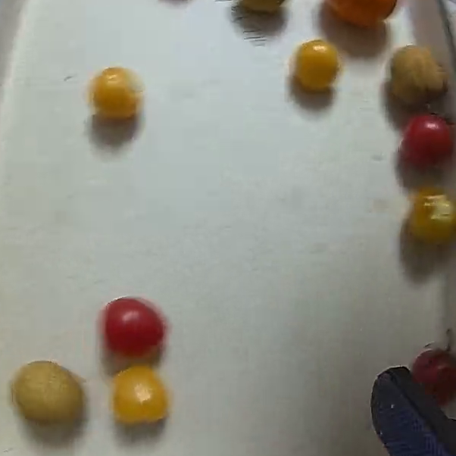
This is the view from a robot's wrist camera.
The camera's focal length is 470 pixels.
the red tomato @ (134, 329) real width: 2.2 centimeters.
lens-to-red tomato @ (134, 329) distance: 16.1 centimeters.
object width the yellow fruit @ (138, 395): 2.0 centimeters.
